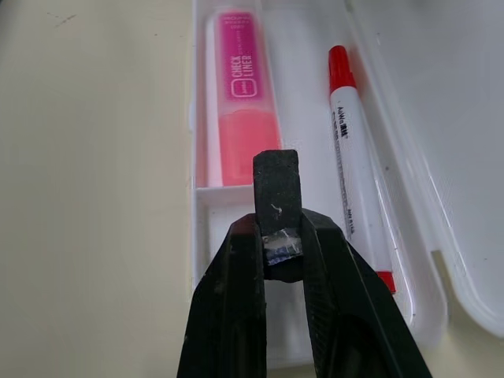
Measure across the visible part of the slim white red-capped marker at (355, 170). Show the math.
Real size ≈ 1.4 cm
Opposite edges: (340, 174), (371, 168)
Apparent size = sqrt((371 - 340)^2 + (174 - 168)^2) = 32 px
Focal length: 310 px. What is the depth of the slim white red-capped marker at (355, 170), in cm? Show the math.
Distance = focal length * real size / apparent size = 310 * 1.4 / 32 = 13.6 cm
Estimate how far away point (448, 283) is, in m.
0.12
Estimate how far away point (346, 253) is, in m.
0.07
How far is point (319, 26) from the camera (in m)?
0.19
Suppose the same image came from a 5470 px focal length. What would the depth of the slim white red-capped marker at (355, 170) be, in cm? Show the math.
Distance = focal length * real size / apparent size = 5470 * 1.4 / 32 = 239.3 cm
